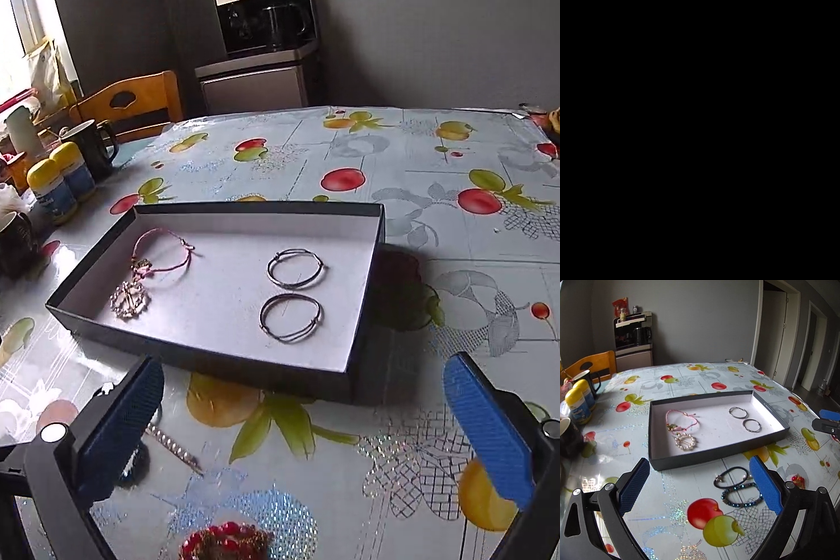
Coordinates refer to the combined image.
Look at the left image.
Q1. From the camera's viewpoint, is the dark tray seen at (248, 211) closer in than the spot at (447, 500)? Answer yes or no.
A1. no

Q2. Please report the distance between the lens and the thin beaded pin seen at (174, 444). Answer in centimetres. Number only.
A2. 21.1

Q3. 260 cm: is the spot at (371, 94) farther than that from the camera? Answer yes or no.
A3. no

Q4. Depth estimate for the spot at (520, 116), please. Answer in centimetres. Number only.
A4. 47.2

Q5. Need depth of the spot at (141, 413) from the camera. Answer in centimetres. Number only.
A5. 9.2

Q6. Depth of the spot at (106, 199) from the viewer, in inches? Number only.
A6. 21.2

